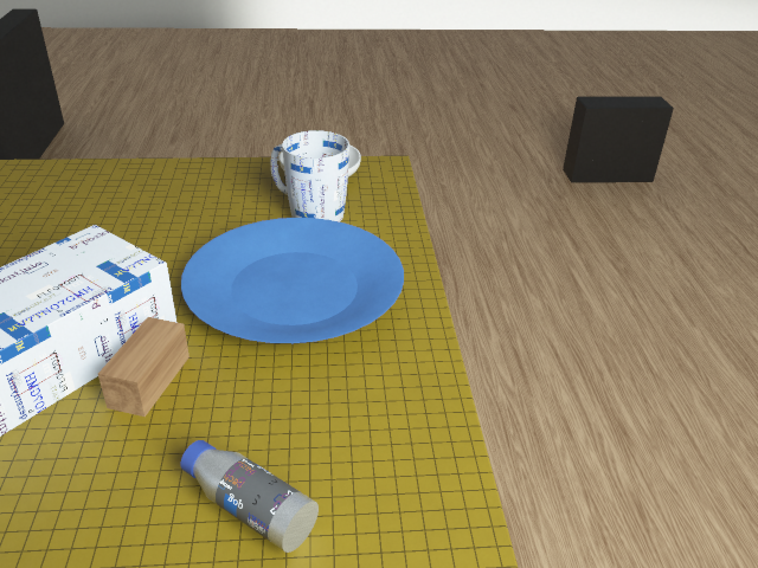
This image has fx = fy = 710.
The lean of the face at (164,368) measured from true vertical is 0°.
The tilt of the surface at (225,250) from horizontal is 23°.
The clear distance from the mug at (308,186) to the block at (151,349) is 29 centimetres.
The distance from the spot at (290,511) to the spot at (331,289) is 35 centimetres.
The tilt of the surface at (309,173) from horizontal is 88°.
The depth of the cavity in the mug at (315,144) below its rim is 10 centimetres.
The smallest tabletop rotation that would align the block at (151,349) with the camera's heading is 14°.
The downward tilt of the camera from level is 35°.
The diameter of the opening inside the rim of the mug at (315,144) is 9 centimetres.
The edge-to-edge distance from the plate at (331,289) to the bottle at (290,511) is 14 centimetres.
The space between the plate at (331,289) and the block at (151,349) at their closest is 3 centimetres.
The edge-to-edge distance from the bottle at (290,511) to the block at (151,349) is 9 centimetres.
